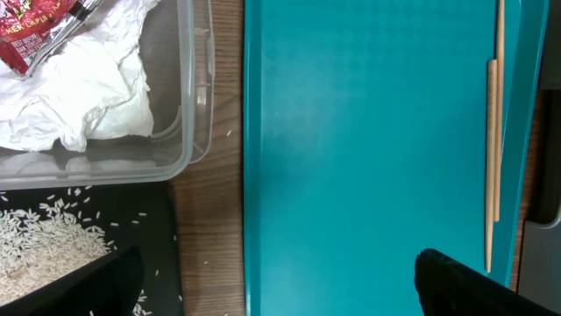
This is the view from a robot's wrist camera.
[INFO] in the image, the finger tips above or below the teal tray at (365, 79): below
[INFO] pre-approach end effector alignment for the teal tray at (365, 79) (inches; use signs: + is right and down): 3.3, -0.8
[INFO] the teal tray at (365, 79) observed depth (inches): 11.0
